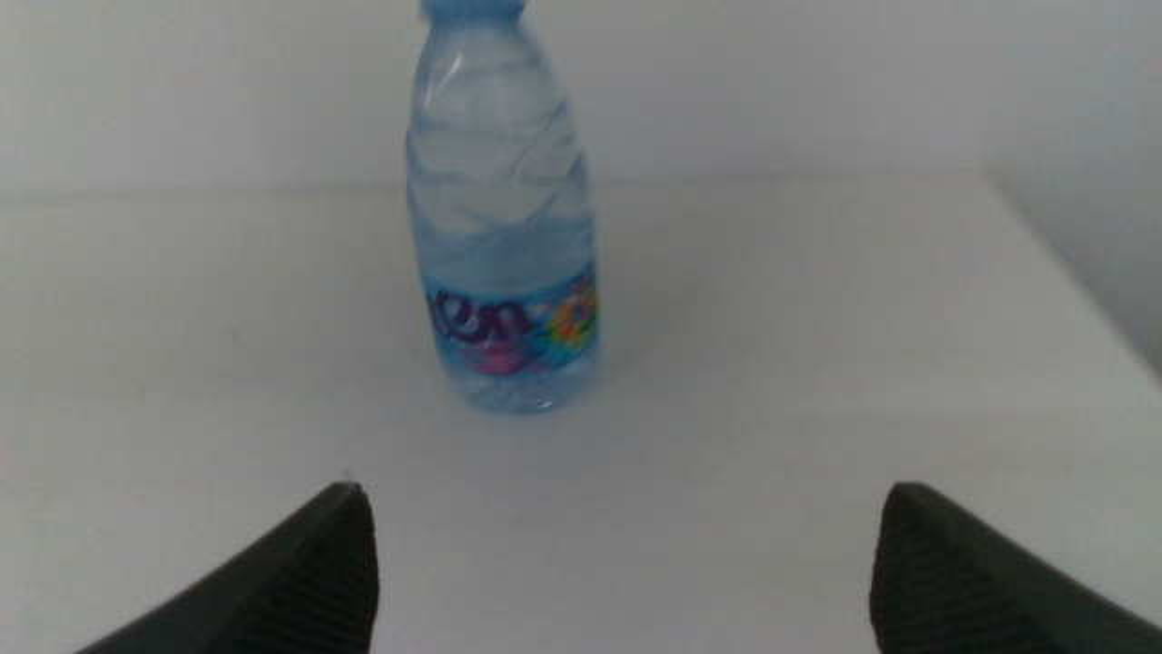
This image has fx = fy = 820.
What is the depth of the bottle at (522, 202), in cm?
28.1
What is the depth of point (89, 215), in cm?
47.0
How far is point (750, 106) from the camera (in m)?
0.464
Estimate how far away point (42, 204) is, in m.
0.480
